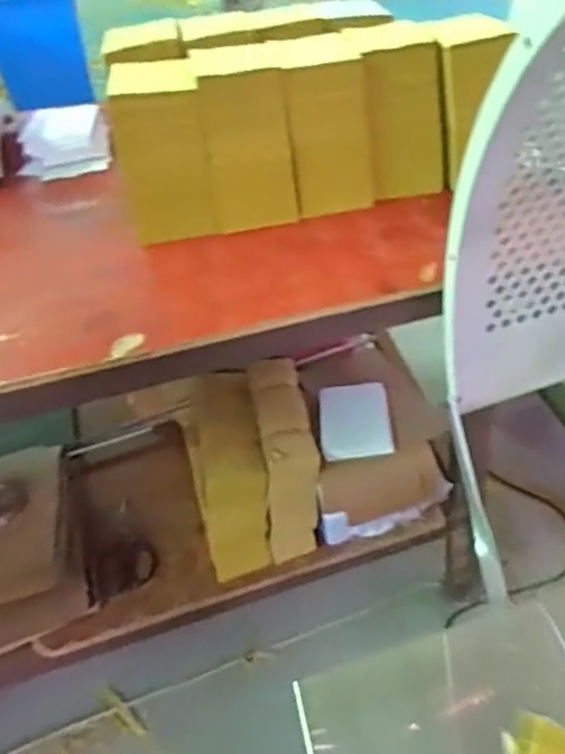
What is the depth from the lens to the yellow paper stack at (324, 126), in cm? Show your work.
Edges: (316, 35), (343, 212)
Real span across the view: about 27.5 cm
Span in pixels = sqrt((343 - 316)^2 + (212 - 35)^2) = 179 px
Focal length: about 690 px
Depth = focal length * real span / span in pixels = 690 * 27.5 / 179 = 106.0 cm
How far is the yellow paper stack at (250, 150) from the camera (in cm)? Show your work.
Edges: (231, 46), (264, 227)
Real span across the view: about 27.3 cm
Span in pixels = sqrt((264 - 231)^2 + (227 - 46)^2) = 184 px
Depth = focal length * real span / span in pixels = 690 * 27.3 / 184 = 102.4 cm
